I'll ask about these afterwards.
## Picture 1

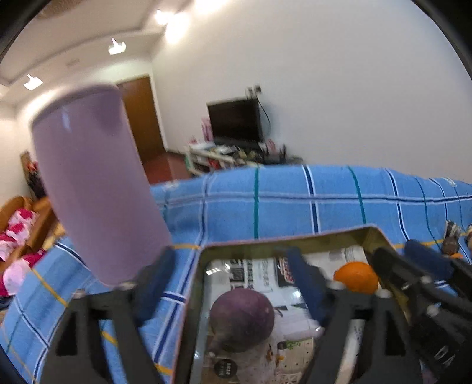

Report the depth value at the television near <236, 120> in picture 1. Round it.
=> Approximately 1.65 metres
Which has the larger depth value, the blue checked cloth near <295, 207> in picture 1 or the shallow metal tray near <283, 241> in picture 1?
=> The blue checked cloth
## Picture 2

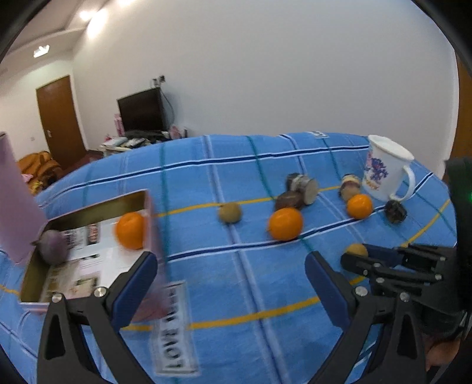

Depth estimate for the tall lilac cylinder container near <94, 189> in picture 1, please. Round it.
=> Approximately 0.13 metres
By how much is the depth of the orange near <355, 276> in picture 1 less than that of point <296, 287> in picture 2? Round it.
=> 0.03 metres
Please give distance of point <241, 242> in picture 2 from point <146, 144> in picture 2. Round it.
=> Approximately 1.63 metres
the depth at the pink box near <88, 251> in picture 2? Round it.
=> Approximately 0.18 metres
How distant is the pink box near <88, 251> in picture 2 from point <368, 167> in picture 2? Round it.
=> Approximately 0.46 metres
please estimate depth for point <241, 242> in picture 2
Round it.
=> Approximately 0.20 metres
